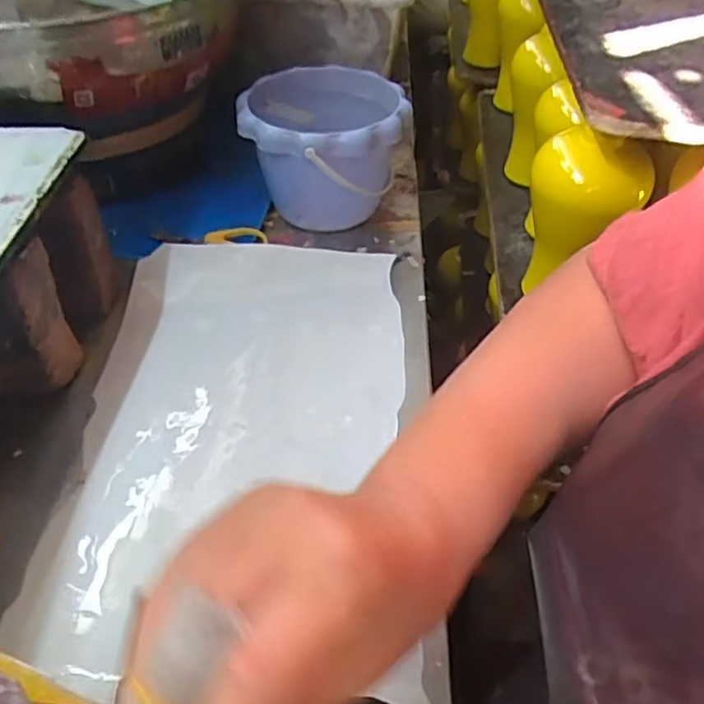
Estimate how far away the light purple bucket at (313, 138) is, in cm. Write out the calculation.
Endpoints: (236, 122), (411, 122)
Actual size ≈ 16.6 cm
Size in pixels = 411 - 236 = 175 px
Focal length ≈ 660 px
Distance = focal length * actual size / size in pixels = 660 * 16.6 / 175 = 62.6 cm
